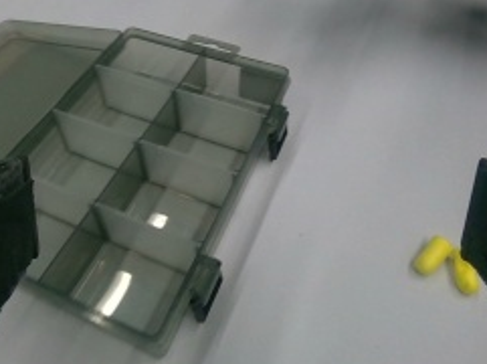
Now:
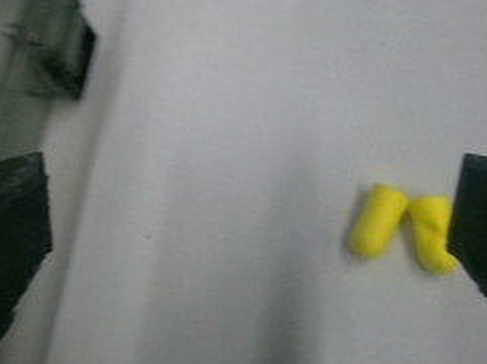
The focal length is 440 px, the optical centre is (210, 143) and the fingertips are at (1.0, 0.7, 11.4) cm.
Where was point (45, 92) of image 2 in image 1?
[259, 151]
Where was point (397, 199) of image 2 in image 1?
[445, 244]
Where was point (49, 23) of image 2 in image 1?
[277, 117]
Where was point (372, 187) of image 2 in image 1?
[432, 238]
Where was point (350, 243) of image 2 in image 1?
[414, 265]
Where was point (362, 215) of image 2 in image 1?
[424, 251]
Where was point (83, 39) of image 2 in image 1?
[284, 131]
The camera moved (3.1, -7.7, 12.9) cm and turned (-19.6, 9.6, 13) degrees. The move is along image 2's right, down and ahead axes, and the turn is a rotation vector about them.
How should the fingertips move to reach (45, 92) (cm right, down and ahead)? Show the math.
Same point in image 1: (259, 151)
Lens distortion: small
With the camera's turn undone = (259, 151) rotated by (19.6, -9.6, -13) degrees = (168, -7)
Disparity in x = 168 - 45 = 123 px
Pixels from centre = 168 - 210 = -42 px
Depth = (focal length * move right - pixels from centre * move ahead) / disparity = (440 * 3.1 - (-42) * 12.9) / 123 = (1364 - (-541.8)) / 123 = 1905.8 / 123 = 15.5 cm
Right of the camera = (x - centre x) * depth / focal length = (45 - 210) * 15.5 / 440 = -5.8 cm
Down from the camera = (y - centre y) * depth / focal length = (92 - 143) * 15.5 / 440 = -1.8 cm
Offset = (right, down, depth) - fingertips = (-5.8, -1.8, 15.5) - (1.0, 0.7, 11.4) = (-6.8, -2.5, 4.1) cm
Between the fingers? no
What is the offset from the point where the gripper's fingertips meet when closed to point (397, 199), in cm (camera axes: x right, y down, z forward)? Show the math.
Same point in image 1: (445, 244)
Lens distortion: small
With the camera's turn undone = (445, 244) rotated by (19.6, -9.6, -13) degrees = (356, 47)
Disparity in y = 47 - 199 = -152 px
Pixels from centre = 47 - 143 = -96 px
Depth = (focal length * move down - pixels from centre * move ahead) / disparity = (440 * (-7.7) - (-96) * 12.9) / (-152) = (-3388 - (-1238.4)) / (-152) = -2149.6 / (-152) = 14.1 cm
Right of the camera = (x - centre x) * depth / focal length = (397 - 210) * 14.1 / 440 = 6.0 cm
Down from the camera = (y - centre y) * depth / focal length = (199 - 143) * 14.1 / 440 = 1.8 cm
Offset = (right, down, depth) - fingertips = (6.0, 1.8, 14.1) - (1.0, 0.7, 11.4) = (5.0, 1.1, 2.7) cm
Between the fingers? no
